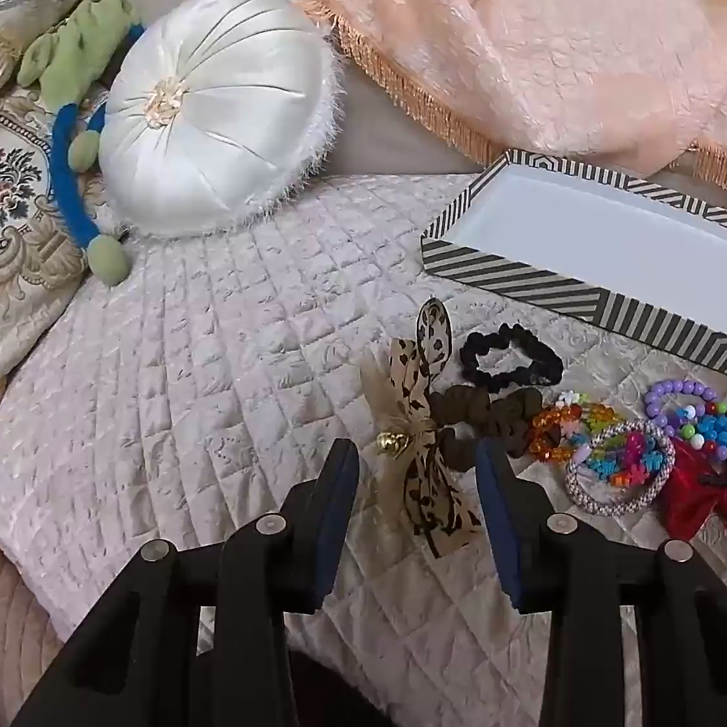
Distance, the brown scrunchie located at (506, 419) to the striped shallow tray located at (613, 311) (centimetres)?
About 12.3 cm.
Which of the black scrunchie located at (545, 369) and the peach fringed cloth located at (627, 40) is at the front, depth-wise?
The black scrunchie.
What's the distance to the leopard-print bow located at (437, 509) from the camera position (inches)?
About 6.9 in.
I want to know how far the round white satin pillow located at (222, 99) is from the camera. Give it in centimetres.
About 35.0 cm.
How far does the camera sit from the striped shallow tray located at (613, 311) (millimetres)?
About 261 mm.
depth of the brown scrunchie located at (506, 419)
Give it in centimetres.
About 21.1 cm.
